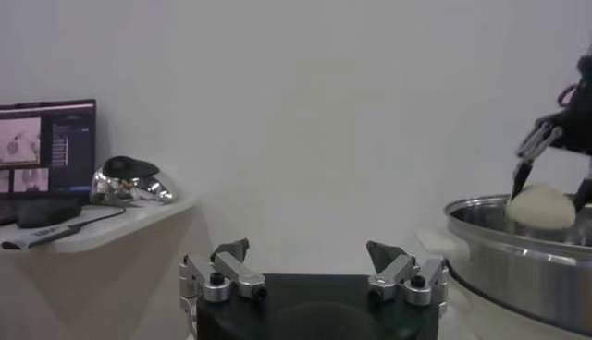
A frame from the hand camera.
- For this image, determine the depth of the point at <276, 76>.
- 70.9 cm
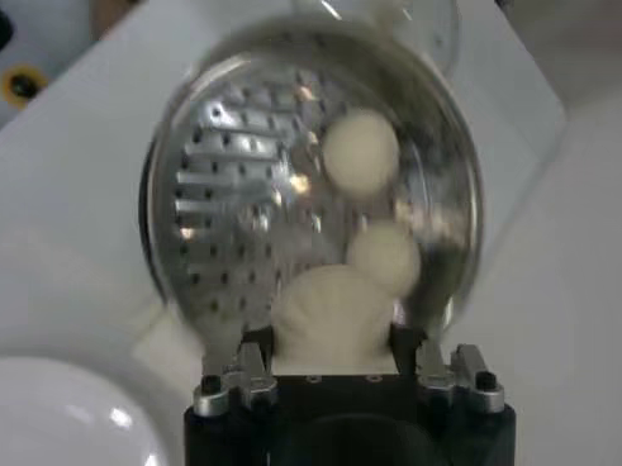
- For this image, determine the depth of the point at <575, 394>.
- 45.1 cm
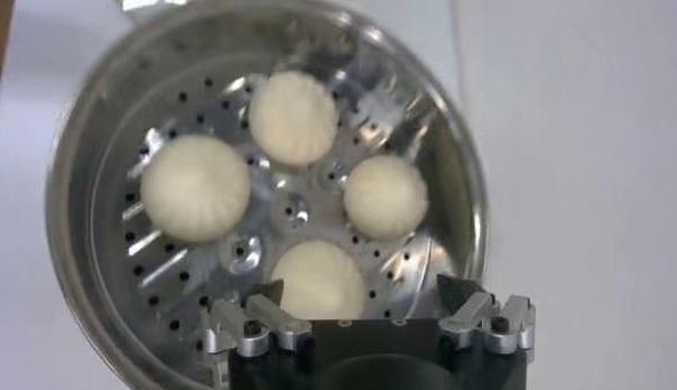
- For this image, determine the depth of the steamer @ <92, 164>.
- 24.4 cm
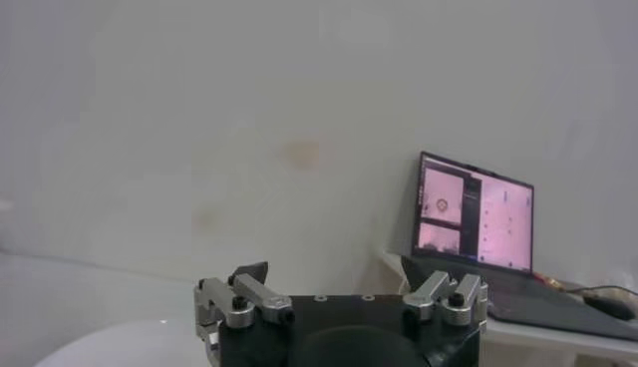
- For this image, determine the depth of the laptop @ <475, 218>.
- 81.3 cm
